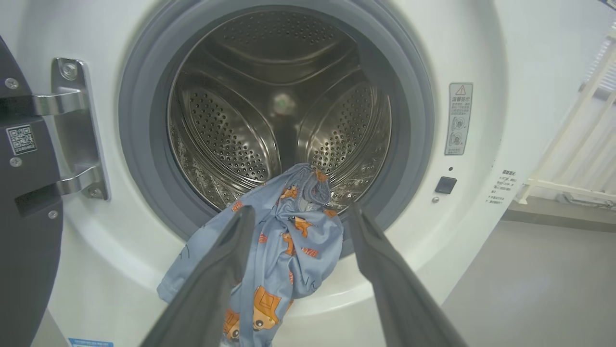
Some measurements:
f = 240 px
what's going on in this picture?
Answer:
a gripper is at the open door of a front-loading washer or dryer, with a blue patterned cloth hanging out of the metal drum.
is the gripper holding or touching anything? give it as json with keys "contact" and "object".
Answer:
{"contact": true, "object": "blue cloth with an orange animal print"}
Looking at this photo, what's the depth of the grey gasket seen at (x=144, y=145) (centimeters)? Leave out the unit.
Answer:
23.0
Not the pixel distance, the real one: how far is the grey gasket seen at (x=144, y=145) from the spot seen at (x=72, y=129) (centimeters)? Leave out the unit.
Answer:
6.1
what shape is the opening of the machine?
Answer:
it's round.
Does the spot seen at (x=72, y=129) appear closer to the camera than the spot at pixel (x=222, y=179) in this picture? Answer yes or no.
Answer:
yes
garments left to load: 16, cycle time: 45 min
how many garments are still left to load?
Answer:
16 garments
